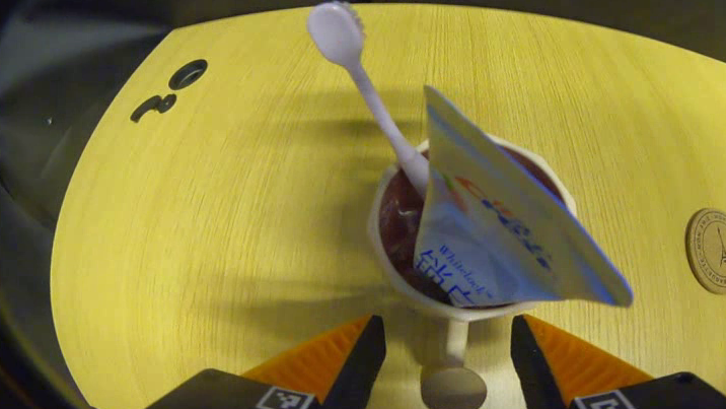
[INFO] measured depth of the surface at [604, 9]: 9.0 inches
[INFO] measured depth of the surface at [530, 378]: 3.6 inches
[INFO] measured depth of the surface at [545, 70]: 9.8 inches
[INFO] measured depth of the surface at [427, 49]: 11.0 inches
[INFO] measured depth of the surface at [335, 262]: 8.0 inches
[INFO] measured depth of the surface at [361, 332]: 5.3 inches
